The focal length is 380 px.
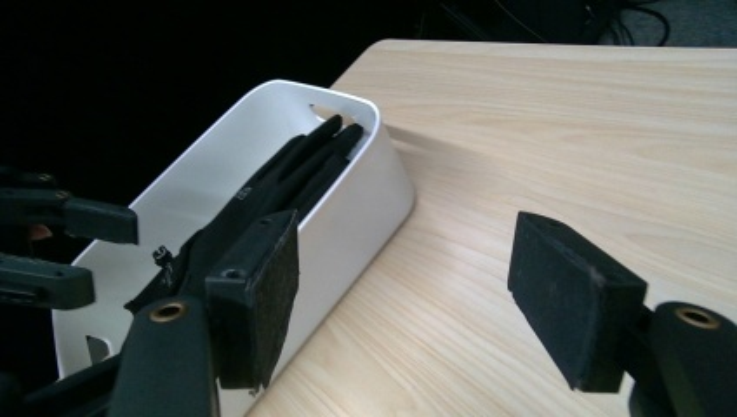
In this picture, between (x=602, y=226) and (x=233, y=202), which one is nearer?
(x=602, y=226)

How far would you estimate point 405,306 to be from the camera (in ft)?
0.903

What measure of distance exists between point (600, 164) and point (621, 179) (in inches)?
0.77

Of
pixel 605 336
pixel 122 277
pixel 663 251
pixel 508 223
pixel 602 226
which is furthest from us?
pixel 122 277

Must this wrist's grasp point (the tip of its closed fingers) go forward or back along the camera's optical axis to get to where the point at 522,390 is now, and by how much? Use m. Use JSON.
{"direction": "forward", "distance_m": 0.101}

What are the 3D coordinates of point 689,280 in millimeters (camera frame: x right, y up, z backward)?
(179, -40, -209)

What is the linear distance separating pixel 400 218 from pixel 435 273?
55mm

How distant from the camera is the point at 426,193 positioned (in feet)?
1.083

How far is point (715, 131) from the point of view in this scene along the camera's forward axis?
0.251m

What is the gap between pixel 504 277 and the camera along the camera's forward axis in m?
0.256

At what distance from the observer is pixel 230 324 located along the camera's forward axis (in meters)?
0.066

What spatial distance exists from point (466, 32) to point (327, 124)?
3.933 feet

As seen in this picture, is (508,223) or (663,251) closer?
(663,251)

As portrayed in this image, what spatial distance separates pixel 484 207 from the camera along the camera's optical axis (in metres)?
0.296

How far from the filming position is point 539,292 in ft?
0.280

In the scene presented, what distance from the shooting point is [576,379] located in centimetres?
7.2

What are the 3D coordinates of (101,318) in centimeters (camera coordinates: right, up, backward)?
(-22.5, -9.4, -31.7)

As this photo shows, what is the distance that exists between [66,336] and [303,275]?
0.198m

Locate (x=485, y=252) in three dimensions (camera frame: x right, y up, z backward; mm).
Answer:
(85, -32, -273)

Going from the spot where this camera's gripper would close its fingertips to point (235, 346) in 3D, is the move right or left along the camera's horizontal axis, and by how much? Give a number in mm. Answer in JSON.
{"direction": "left", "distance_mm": 32}

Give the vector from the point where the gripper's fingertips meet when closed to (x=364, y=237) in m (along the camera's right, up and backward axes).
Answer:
(-0.012, -0.015, -0.170)

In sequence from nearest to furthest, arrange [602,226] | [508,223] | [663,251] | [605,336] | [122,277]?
[605,336], [663,251], [602,226], [508,223], [122,277]

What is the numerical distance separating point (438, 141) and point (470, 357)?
0.660 ft

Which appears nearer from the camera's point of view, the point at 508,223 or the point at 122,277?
the point at 508,223

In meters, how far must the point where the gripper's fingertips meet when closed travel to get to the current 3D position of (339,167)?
0.147

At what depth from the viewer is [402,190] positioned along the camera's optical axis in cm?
29.7

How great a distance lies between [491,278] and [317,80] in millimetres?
1017
